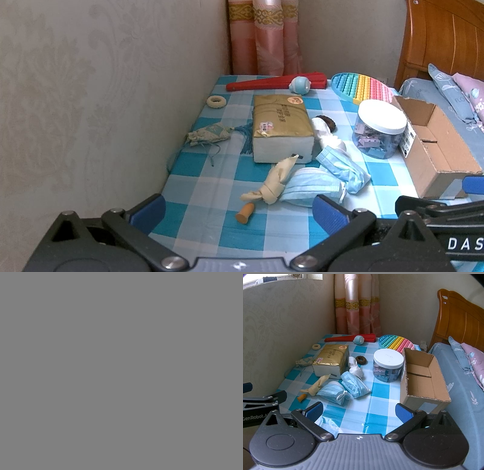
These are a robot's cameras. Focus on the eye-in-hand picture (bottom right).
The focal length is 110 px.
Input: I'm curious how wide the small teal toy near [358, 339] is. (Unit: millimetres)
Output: About 49 mm
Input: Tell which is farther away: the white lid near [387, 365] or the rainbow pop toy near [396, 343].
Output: The rainbow pop toy
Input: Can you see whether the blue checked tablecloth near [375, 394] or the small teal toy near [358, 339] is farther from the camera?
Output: The small teal toy
